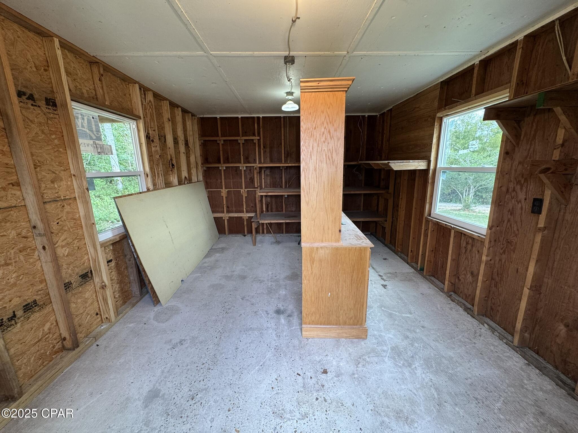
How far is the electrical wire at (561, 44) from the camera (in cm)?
151.6
